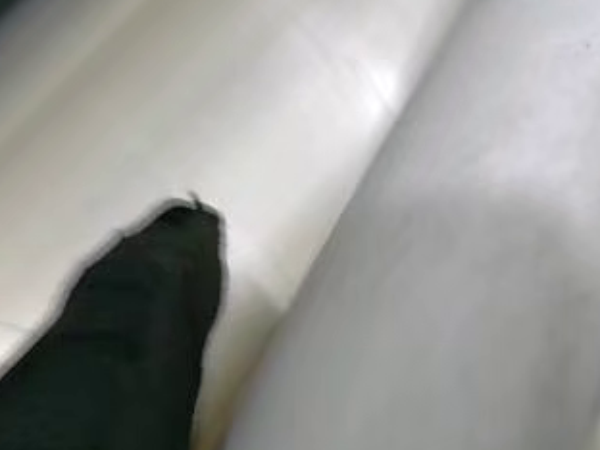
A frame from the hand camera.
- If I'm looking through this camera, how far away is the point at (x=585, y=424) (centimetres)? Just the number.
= 7.8
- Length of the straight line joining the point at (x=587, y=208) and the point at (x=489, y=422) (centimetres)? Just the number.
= 2.4
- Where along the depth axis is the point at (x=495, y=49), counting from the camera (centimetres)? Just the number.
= 8.8
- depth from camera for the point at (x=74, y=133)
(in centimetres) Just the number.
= 14.4
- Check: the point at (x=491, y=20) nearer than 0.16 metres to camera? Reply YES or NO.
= YES
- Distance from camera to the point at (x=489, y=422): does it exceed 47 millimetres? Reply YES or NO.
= YES
